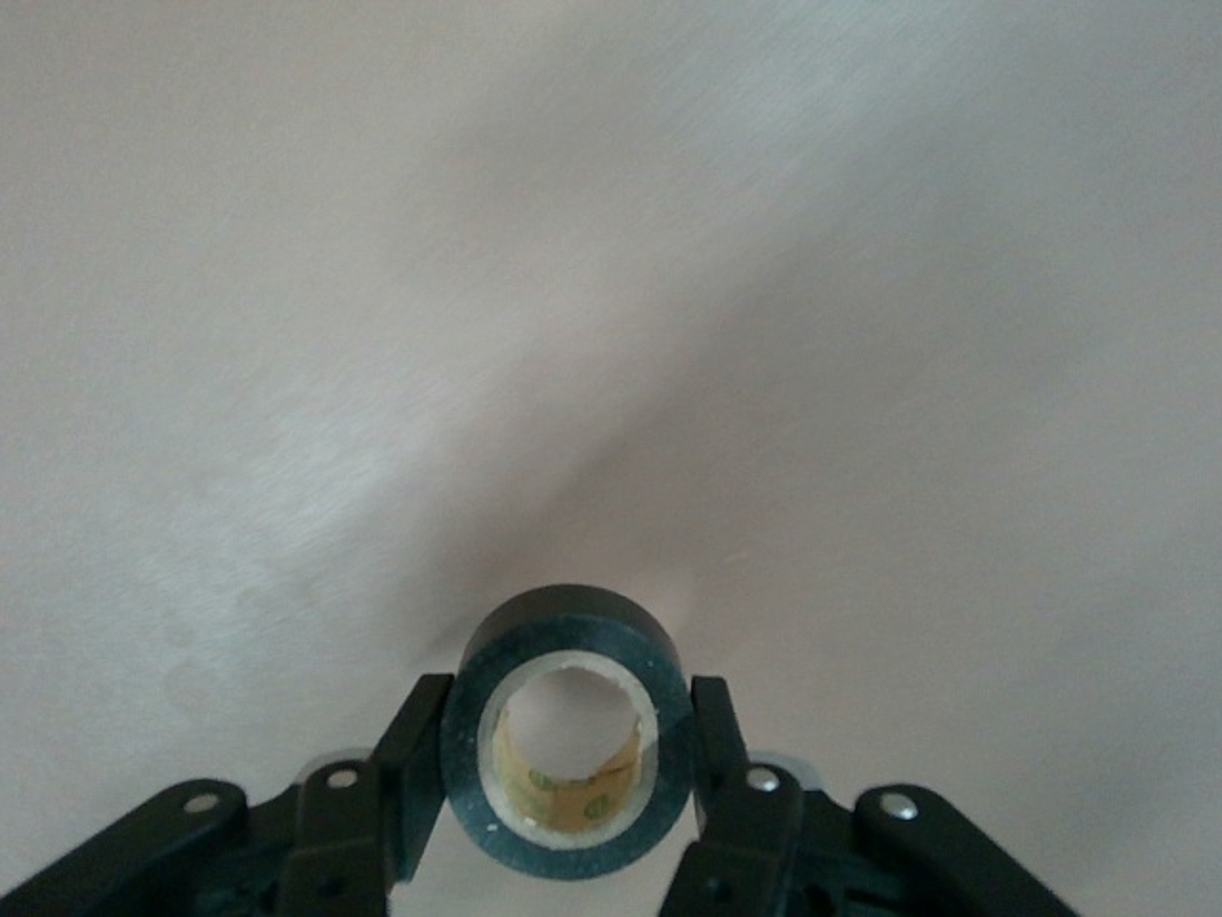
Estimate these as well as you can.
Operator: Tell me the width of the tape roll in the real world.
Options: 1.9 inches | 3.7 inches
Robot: 1.9 inches
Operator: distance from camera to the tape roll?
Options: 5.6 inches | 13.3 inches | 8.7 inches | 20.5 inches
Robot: 5.6 inches
